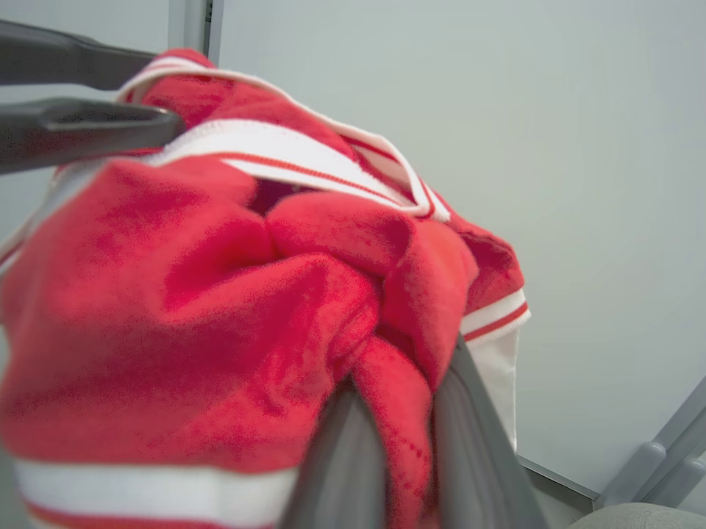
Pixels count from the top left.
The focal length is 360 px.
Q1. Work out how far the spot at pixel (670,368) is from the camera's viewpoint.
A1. 19.6 in from the camera.

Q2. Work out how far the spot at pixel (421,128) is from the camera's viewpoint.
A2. 22.0 in from the camera.

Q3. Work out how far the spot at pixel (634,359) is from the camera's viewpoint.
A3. 20.4 in from the camera.

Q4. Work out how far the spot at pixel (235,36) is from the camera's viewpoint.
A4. 25.6 in from the camera.

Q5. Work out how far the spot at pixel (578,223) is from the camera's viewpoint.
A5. 19.7 in from the camera.

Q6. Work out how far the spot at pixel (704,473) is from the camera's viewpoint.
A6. 20.0 in from the camera.

